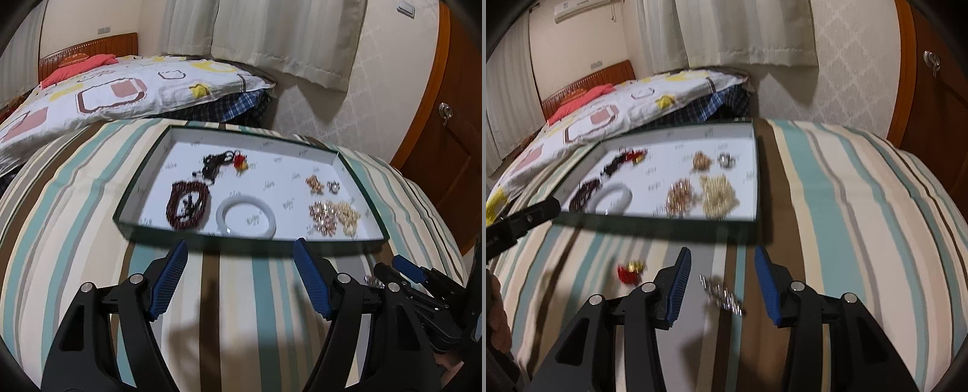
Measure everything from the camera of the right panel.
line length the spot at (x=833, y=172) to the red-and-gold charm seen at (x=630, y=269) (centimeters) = 26.9
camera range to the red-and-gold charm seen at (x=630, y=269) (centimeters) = 14.4
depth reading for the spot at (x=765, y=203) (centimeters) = 19.2
